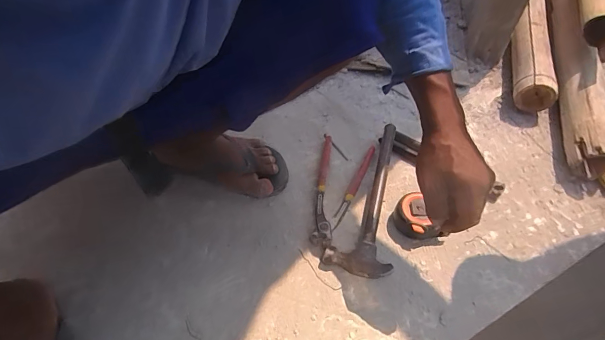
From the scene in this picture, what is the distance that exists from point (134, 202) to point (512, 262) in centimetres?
58.2

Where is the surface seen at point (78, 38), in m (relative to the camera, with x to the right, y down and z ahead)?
(-0.113, -0.066, 0.184)

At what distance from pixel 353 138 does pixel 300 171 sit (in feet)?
0.40

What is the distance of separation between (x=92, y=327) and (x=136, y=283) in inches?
2.79

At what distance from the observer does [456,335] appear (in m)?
0.47

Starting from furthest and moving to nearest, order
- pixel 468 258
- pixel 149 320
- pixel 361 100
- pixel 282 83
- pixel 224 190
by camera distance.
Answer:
1. pixel 361 100
2. pixel 224 190
3. pixel 468 258
4. pixel 149 320
5. pixel 282 83

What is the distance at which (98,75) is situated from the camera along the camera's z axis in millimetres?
210

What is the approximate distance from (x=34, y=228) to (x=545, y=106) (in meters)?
0.89

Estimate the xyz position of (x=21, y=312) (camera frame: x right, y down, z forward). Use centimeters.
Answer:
(-31.9, 16.2, 41.4)

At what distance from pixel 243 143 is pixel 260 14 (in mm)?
257

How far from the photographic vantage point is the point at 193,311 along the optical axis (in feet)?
1.59

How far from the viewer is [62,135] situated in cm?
22.0

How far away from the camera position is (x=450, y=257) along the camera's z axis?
0.54 meters

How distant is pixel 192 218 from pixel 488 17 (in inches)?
27.86

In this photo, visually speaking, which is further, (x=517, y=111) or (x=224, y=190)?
(x=517, y=111)

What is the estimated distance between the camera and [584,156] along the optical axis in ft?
1.96

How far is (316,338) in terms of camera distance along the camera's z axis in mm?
468

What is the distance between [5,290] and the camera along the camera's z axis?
0.42 metres

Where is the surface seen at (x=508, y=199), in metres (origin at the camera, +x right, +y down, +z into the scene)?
(0.338, 0.048, 0.598)

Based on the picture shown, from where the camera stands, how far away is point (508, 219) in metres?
0.58

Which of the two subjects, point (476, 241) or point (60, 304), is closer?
point (60, 304)

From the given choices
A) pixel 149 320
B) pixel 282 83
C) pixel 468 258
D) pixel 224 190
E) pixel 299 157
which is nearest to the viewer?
pixel 282 83

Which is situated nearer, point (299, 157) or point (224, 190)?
point (224, 190)
